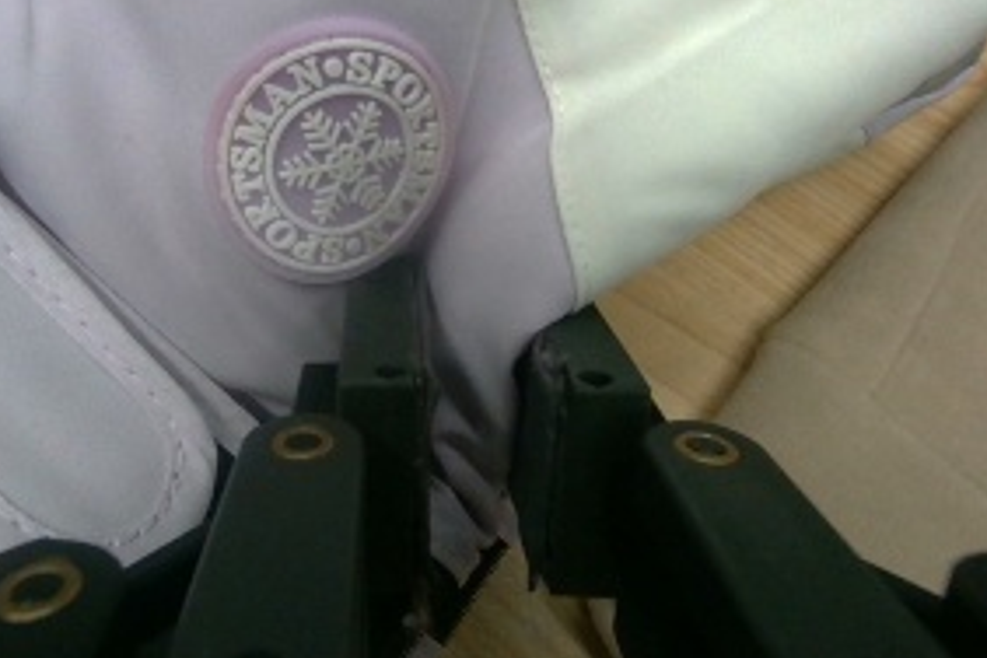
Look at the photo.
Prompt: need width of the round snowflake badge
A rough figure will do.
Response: 3 centimeters

